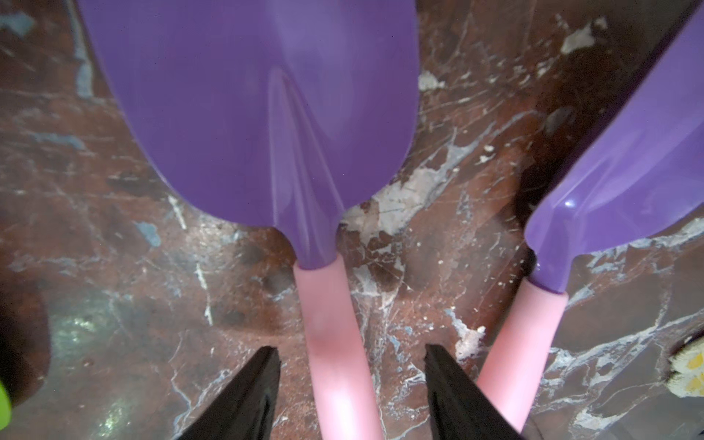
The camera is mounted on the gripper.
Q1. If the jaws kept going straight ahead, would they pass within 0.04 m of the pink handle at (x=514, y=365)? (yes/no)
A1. no

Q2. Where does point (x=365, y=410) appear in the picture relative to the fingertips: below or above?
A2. Point (x=365, y=410) appears below the fingertips in the picture.

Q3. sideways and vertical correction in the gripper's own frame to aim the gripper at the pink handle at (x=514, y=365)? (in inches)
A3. The gripper should go 3.0 in right and 0.8 in down.

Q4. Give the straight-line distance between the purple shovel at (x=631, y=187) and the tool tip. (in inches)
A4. Estimated at 4.8 in.

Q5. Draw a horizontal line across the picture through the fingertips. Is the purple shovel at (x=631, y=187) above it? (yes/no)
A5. Yes.

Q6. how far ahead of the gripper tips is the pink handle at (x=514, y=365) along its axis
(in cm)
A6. The pink handle at (x=514, y=365): 1.1 cm.

